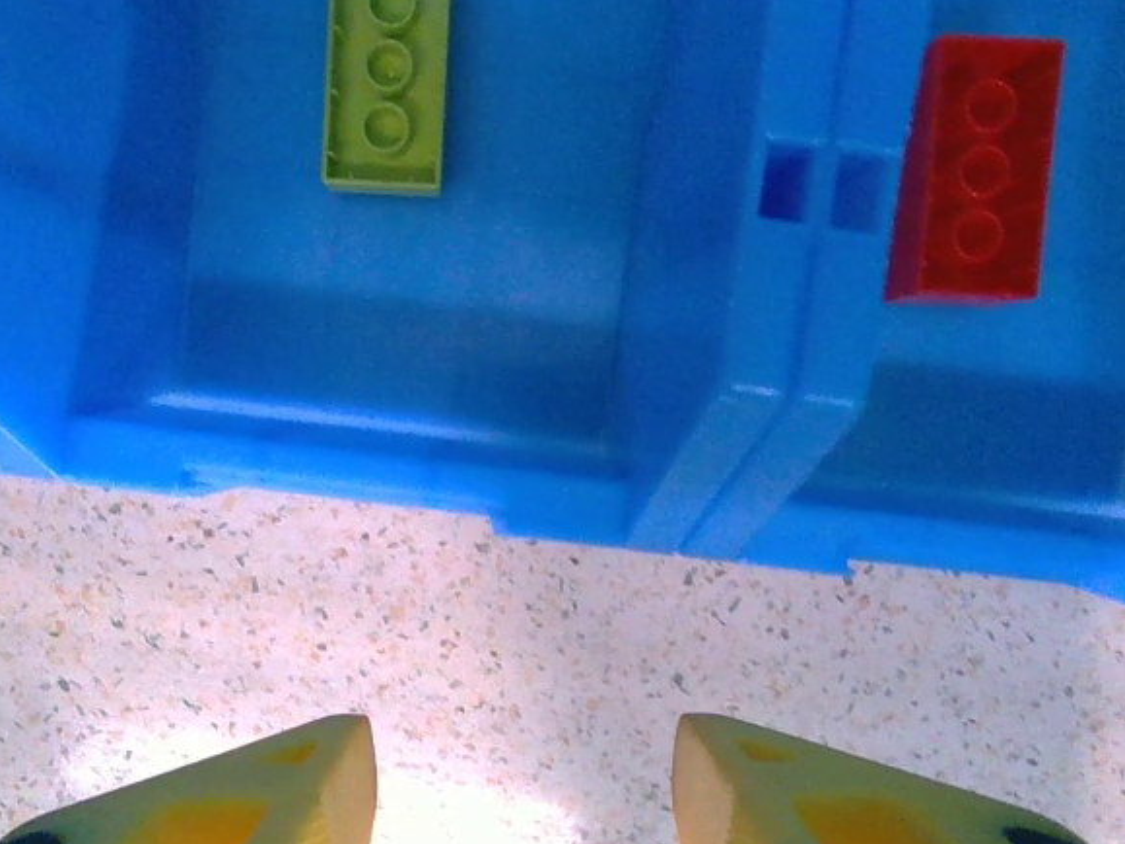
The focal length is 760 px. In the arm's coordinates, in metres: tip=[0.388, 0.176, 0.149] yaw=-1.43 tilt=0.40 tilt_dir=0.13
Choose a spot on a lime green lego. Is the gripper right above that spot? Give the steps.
Lime green lego: at (385, 39)
Spot straight below the gripper: (519, 561)
Error right in the image ≈ -0.033 m
Error up in the image ≈ 0.143 m
Image right, in the arm's axes = (cos(yaw), sin(yaw)) = (cos(-1.43), sin(-1.43)) = (0.140, -0.990)
Image up, in the arm's axes = (-sin(yaw), cos(yaw)) = (0.990, 0.140)
Move = error right · image right + error up · image up = -0.033 · (0.140, -0.990) + 0.143 · (0.990, 0.140) = (0.137, 0.053) m
New position = tip + move = (0.388, 0.176) + (0.137, 0.053) = (0.525, 0.229) m
Length of the move = √(0.137² + 0.053²) = 0.147 m
Lined up (within 0.02 m)? 0.147 ≥ 0.02, so no
